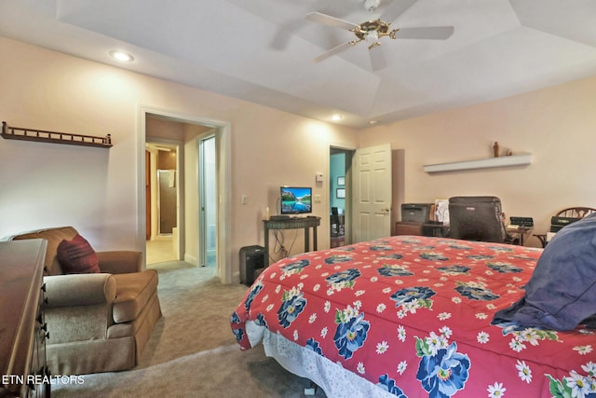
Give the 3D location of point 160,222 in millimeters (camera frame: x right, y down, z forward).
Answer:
(-3755, 636, 7168)

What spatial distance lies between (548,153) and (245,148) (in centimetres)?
398

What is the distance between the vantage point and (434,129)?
4.43 metres

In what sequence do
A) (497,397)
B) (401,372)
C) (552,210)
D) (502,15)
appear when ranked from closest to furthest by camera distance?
(497,397), (401,372), (502,15), (552,210)

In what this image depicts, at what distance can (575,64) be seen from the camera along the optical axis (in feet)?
9.30

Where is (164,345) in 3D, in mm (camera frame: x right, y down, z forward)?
(-1044, 1142, 2049)

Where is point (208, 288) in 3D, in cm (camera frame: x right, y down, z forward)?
(-114, 114, 333)

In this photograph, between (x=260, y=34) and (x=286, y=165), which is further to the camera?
(x=286, y=165)

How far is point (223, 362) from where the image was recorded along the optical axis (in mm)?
1846

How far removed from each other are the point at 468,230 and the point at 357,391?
2.45m

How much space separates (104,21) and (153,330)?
2618 mm

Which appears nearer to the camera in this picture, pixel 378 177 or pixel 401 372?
pixel 401 372

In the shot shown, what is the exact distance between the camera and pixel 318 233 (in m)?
4.68

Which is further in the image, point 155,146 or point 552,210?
point 155,146

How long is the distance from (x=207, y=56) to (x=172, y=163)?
5591 millimetres

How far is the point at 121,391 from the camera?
155 centimetres

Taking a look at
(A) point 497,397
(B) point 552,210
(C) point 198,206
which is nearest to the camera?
(A) point 497,397

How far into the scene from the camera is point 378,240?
245 cm

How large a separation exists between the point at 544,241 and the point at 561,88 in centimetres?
192

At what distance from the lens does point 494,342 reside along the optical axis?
33.4 inches

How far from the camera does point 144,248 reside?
2973mm

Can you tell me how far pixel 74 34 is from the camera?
2219 millimetres

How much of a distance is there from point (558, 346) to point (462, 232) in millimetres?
2448
